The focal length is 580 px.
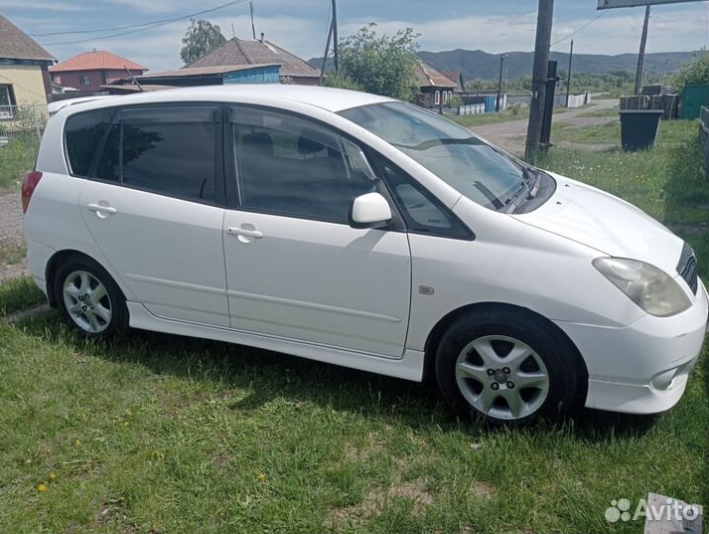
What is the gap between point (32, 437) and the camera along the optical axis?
319 centimetres

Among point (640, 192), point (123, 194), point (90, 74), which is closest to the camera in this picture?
point (123, 194)

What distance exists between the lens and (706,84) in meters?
27.5

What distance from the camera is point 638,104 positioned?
24.2 m

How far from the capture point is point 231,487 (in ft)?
8.97

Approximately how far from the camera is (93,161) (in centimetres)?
401

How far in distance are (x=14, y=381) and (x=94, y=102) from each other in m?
1.98

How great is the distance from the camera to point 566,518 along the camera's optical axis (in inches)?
96.9

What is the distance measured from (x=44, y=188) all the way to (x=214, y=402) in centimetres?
206

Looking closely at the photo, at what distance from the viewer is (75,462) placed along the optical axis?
2979mm

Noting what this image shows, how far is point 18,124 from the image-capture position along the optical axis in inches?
736

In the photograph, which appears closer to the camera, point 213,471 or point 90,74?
point 213,471

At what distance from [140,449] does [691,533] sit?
2566 mm

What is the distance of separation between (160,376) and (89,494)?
1.13 metres

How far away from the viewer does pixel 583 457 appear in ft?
9.08

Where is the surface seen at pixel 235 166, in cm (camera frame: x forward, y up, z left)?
(354, 61, 72)

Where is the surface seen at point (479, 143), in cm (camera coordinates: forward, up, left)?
(403, 86, -87)

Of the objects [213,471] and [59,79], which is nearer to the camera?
[213,471]

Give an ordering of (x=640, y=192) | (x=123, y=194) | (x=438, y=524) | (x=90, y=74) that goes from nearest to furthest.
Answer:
(x=438, y=524)
(x=123, y=194)
(x=640, y=192)
(x=90, y=74)

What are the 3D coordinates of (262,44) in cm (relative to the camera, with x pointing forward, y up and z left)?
(5392, 2068, 854)

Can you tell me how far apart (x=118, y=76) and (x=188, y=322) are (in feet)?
246

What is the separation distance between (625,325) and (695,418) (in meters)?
0.82

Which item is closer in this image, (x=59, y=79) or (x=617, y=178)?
(x=617, y=178)
